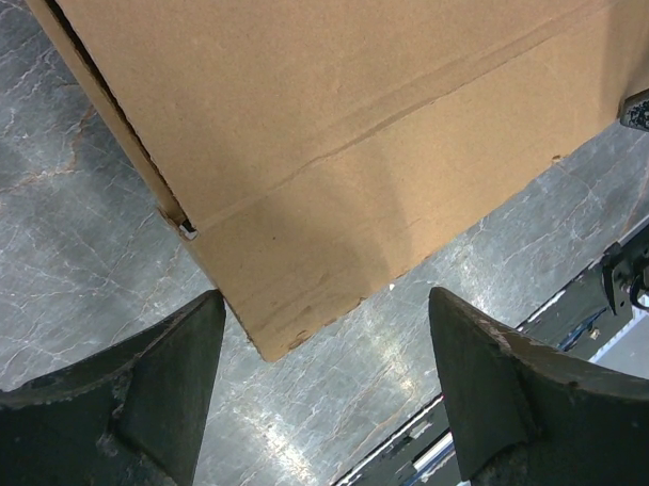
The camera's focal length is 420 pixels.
Question: Is it pixel x=409, y=463 or pixel x=189, y=274 that's farther from the camera?
Answer: pixel x=409, y=463

Question: Who is nearer to the camera, pixel x=351, y=127 or pixel x=146, y=302?
Answer: pixel x=351, y=127

Question: Pick the farther one: pixel x=198, y=291 or pixel x=158, y=26.
Answer: pixel x=198, y=291

Question: If you measured straight from pixel x=179, y=229 to pixel x=198, y=291 with a ruler, what would you get?
Answer: 119 mm

Question: What distance separates pixel x=179, y=229 from the camera?
Answer: 114 mm

Question: Say how far pixel x=146, y=302 is from pixel x=158, y=26.
Answer: 153 mm

Question: How far is pixel x=189, y=274 to pixel x=351, y=127?
Answer: 133 mm

